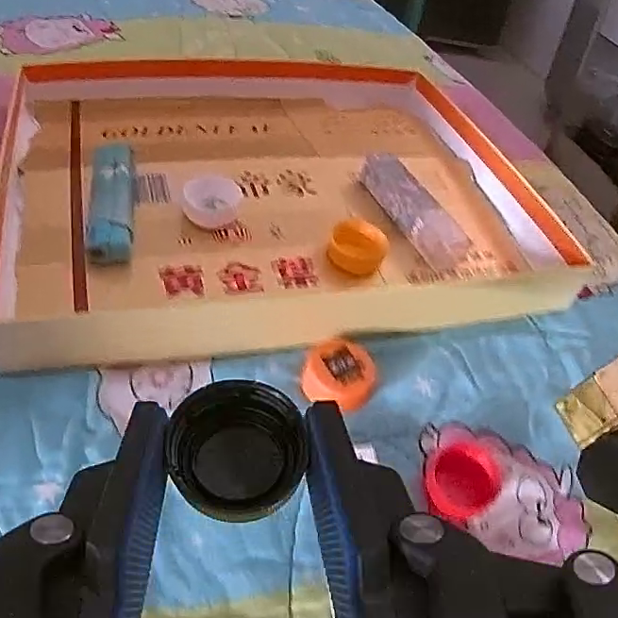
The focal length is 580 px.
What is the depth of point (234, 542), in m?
0.184
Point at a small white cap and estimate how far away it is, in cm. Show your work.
Pixel: (213, 200)
Endpoints: (182, 188), (237, 213)
Span in pixels = √((237 − 182)² + (213 − 188)²) = 60 px
True span ≈ 3.2 cm
Depth = focal length × true span / span in pixels = 580 × 3.2 / 60 = 30.9 cm
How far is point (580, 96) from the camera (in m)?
1.389
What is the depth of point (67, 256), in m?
0.271
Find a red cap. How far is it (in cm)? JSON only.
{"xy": [463, 478], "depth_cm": 20.9}
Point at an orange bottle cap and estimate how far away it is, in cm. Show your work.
Pixel: (359, 247)
Endpoints: (329, 235), (382, 261)
Span in pixels = √((382 − 329)² + (261 − 235)²) = 59 px
True span ≈ 3.1 cm
Depth = focal length × true span / span in pixels = 580 × 3.1 / 59 = 30.5 cm
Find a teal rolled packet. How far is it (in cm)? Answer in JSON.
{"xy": [109, 214], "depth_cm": 27.8}
